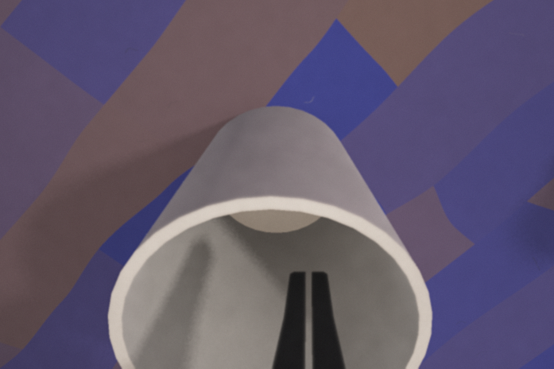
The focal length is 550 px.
Relative to the jaws and in their own frame, point (532, 339) is 10.1 centimeters to the right, 9.8 centimeters down and 7.9 centimeters forward.
Relative to the jaws and in their own frame, point (180, 335) is 3.6 centimeters to the left, 2.8 centimeters down and 1.0 centimeters forward.
Relative to the jaws and in their own frame, point (252, 364) is 1.7 centimeters to the left, 4.2 centimeters down and 1.2 centimeters forward.
Projected onto the approach axis, the distance from the fingertips to the cup @ (253, 254) comes to 5.7 centimeters.
